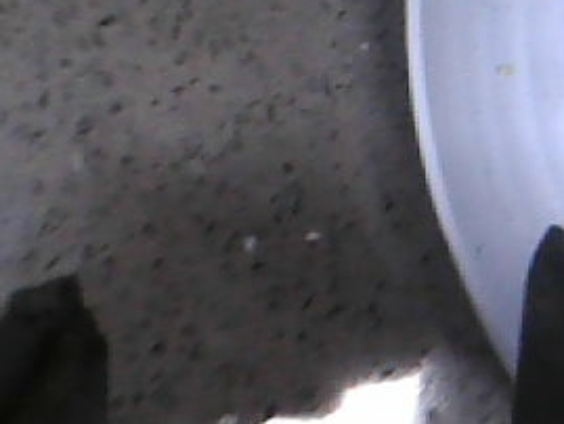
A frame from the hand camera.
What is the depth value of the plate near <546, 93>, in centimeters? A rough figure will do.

20

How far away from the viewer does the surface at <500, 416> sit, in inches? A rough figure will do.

8

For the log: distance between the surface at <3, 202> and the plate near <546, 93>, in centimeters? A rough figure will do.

11

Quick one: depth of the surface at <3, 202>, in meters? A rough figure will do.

0.20

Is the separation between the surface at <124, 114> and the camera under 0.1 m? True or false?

False.

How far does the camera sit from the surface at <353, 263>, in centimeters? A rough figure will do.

20

